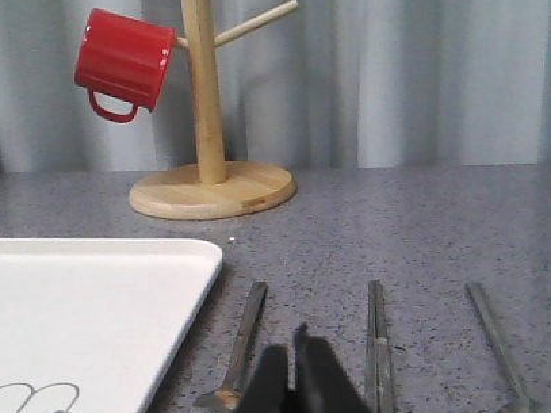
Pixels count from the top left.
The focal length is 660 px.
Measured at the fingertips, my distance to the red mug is 448 mm.
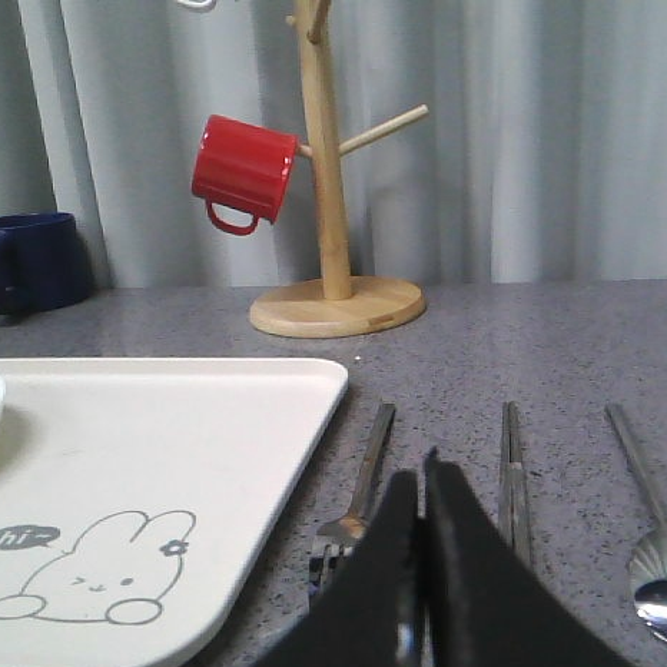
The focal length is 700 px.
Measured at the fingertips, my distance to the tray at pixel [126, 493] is 267 mm.
